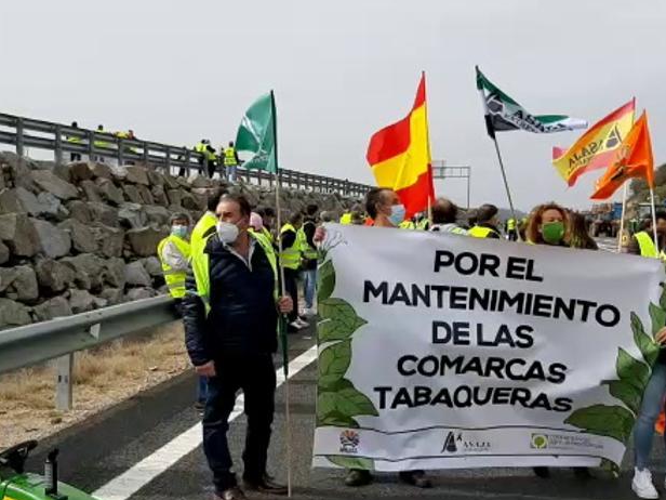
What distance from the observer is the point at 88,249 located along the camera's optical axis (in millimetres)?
14209

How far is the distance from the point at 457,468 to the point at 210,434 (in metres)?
1.59

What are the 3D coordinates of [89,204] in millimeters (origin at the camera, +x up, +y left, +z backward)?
(864, 4584, -15239)

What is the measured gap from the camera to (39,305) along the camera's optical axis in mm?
11923

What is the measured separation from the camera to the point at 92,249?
566 inches

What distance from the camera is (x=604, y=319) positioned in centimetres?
532

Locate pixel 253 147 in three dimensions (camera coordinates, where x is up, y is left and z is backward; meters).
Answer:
(0.69, 0.54, -5.51)

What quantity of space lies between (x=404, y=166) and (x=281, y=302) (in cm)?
268

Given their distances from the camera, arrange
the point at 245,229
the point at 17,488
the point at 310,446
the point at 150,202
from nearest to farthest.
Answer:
the point at 17,488 → the point at 245,229 → the point at 310,446 → the point at 150,202

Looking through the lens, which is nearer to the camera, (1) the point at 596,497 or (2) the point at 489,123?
(1) the point at 596,497

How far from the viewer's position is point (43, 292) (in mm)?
12329

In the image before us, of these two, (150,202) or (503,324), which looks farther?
(150,202)

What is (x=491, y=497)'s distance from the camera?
5065 mm

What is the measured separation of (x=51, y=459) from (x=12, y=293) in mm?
8626

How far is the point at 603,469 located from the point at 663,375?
77 cm

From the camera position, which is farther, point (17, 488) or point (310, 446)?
point (310, 446)

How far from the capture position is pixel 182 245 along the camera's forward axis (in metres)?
8.65

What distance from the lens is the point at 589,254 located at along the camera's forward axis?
5.37 meters

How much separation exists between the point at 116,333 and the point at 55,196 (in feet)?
23.2

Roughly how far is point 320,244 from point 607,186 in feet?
14.0

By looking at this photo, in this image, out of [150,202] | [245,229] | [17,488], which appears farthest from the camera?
[150,202]

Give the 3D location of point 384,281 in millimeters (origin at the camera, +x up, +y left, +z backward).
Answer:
(-205, -329, -5228)

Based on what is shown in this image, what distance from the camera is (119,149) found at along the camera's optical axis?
18.4m
